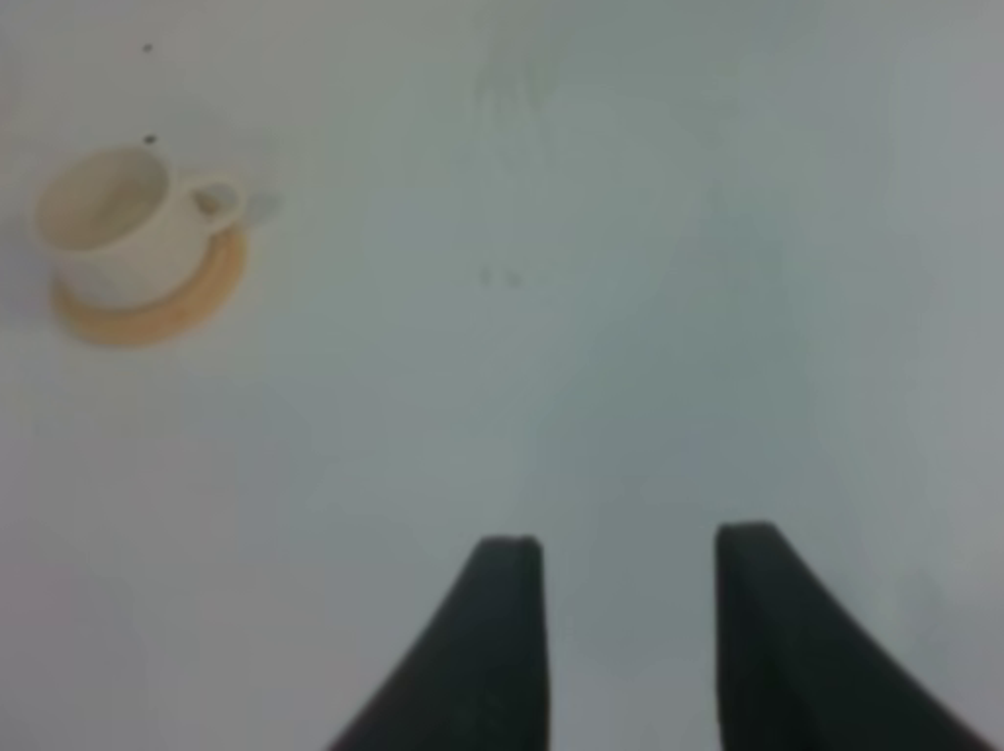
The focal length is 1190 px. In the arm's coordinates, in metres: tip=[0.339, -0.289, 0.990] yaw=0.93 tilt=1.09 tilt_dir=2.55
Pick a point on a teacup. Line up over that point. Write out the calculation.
Teacup: pixel (118, 223)
Going straight down, the gripper lands: below the picture
Gap right in the picture ≈ -0.195 m
Gap up in the picture ≈ 0.270 m
Picture right, in the arm's axes = (cos(yaw), sin(yaw)) = (cos(0.93), sin(0.93)) = (0.598, 0.802)
Picture up, in the arm's axes = (-sin(yaw), cos(yaw)) = (-0.802, 0.598)
Move = gap right · picture right + gap up · picture up = -0.195 · (0.598, 0.802) + 0.270 · (-0.802, 0.598) = (-0.333, 0.005) m
Target = tip + move = (0.339, -0.289) + (-0.333, 0.005) = (0.006, -0.284) m
Length of the move = √((-0.333)² + 0.005²) = 0.333 m
Lined up before moving (within 0.02 m)? 0.333 ≥ 0.02, so no
